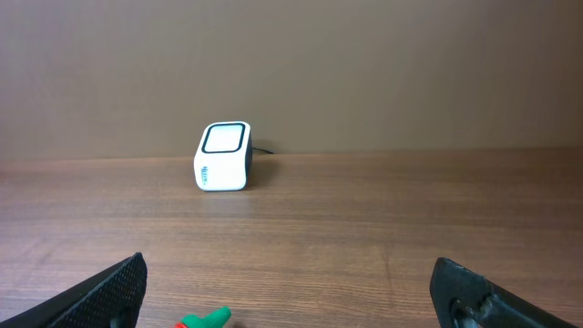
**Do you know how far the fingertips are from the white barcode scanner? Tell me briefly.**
From the end effector fingertips to the white barcode scanner it is 16.6 inches.

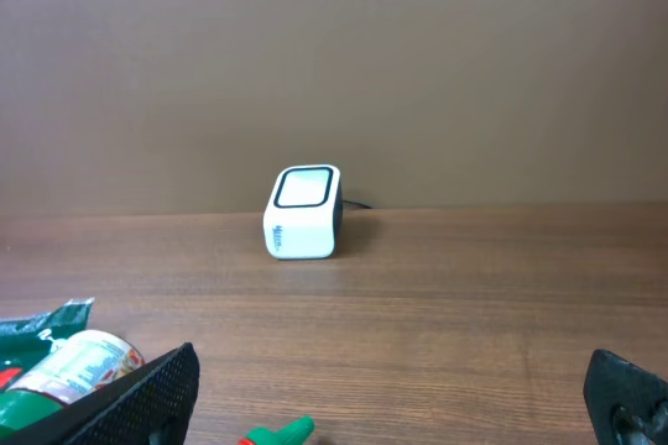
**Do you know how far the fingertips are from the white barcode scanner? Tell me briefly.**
From the end effector fingertips to the white barcode scanner it is 16.6 inches.

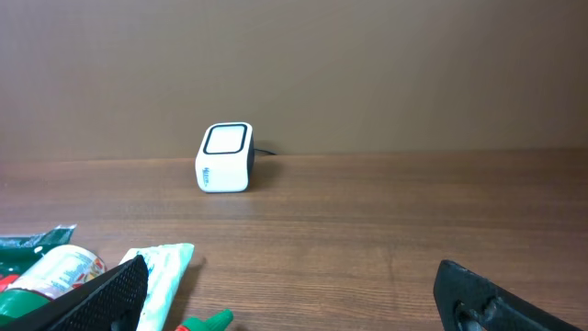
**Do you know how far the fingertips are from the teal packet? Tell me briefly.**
From the end effector fingertips to the teal packet it is 17.5 inches.

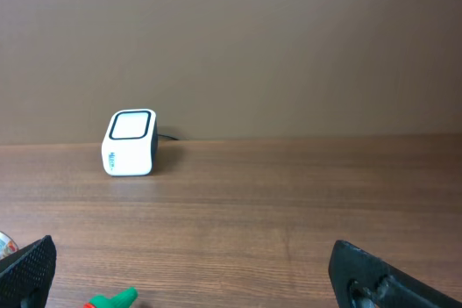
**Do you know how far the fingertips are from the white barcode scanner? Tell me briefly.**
From the end effector fingertips to the white barcode scanner it is 16.5 inches.

